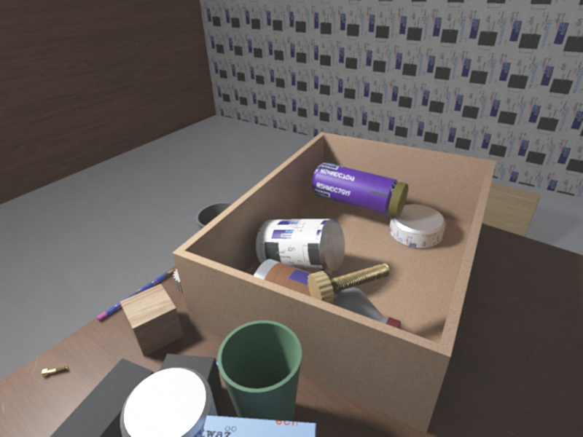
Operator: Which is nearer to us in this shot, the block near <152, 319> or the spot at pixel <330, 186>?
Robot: The nearer to the camera, of the block near <152, 319> and the spot at pixel <330, 186>, is the block near <152, 319>.
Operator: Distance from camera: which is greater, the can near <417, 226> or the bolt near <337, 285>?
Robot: Of the can near <417, 226> and the bolt near <337, 285>, the more remote from the camera is the can.
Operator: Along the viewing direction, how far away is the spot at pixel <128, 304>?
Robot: The spot at pixel <128, 304> has a depth from the camera of 0.463 m.
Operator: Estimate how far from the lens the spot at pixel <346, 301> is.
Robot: From the viewpoint of this photo, the spot at pixel <346, 301> is 0.431 m away.
